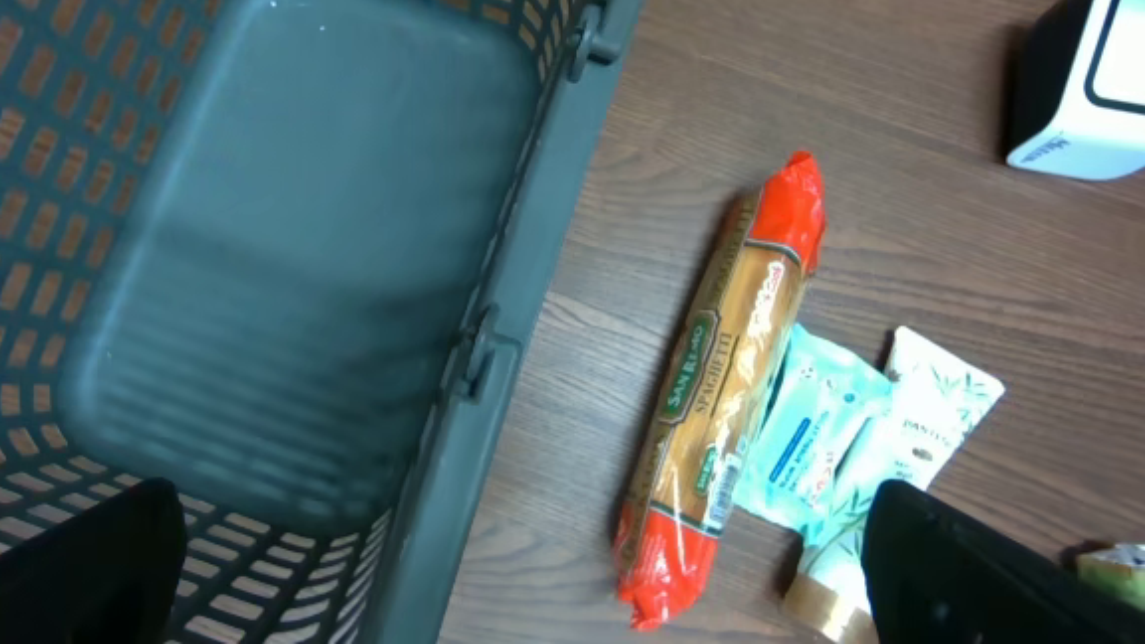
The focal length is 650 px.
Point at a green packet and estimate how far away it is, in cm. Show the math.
Location: (831, 392)
Opposite edges: (777, 524), (847, 350)
Span in pixels = √((847 - 777)² + (524 - 350)²) = 188 px
Real span ≈ 12.4 cm
Distance = focal length × real span / span in pixels = 650 × 12.4 / 188 = 42.9 cm
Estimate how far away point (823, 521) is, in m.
0.410
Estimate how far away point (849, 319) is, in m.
0.467
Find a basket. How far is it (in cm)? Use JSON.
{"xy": [239, 130], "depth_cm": 44.3}
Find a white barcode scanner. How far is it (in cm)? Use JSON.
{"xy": [1078, 116], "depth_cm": 43.2}
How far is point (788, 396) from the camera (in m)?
0.425
